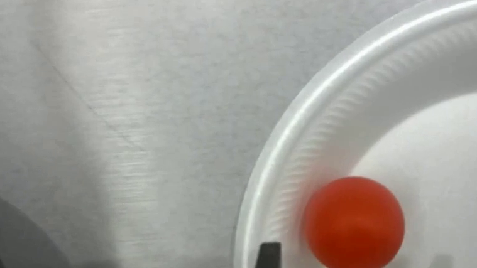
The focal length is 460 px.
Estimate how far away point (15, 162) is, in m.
0.209
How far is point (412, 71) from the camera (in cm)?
18.0
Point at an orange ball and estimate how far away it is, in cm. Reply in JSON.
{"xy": [352, 227], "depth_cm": 17.4}
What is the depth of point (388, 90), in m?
0.181
